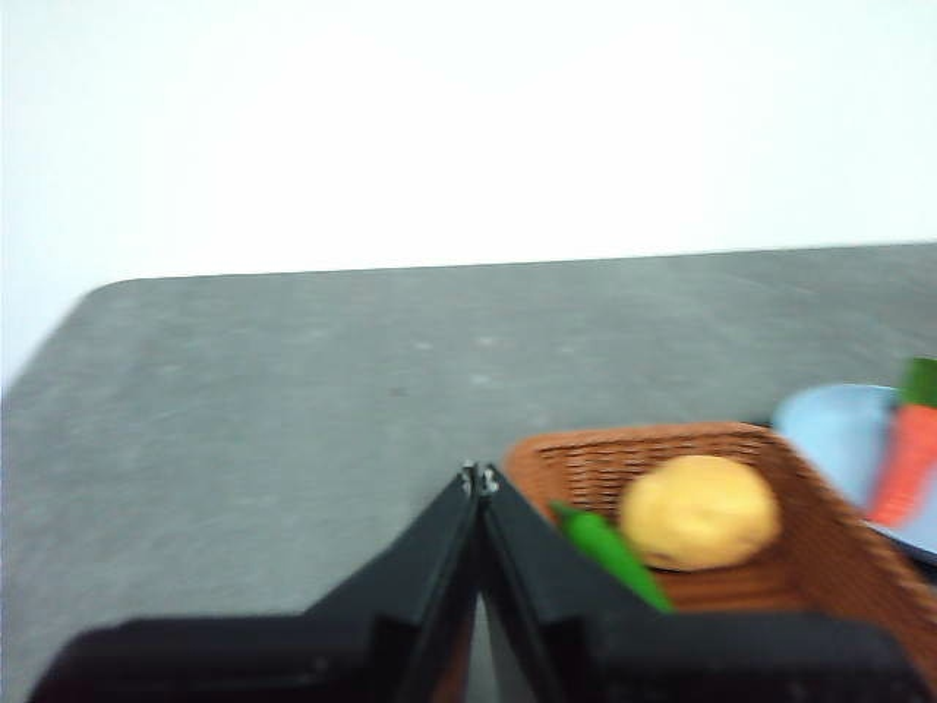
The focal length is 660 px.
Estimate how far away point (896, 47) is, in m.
0.789
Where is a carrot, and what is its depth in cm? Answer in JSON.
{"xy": [912, 454], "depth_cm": 50.4}
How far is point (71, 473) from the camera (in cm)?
48.6
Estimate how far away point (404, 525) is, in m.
0.450
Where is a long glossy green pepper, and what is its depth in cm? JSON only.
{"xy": [583, 527], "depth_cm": 39.3}
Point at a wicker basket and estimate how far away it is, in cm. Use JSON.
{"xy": [830, 564], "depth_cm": 37.9}
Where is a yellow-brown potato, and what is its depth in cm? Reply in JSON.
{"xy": [697, 513], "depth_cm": 37.9}
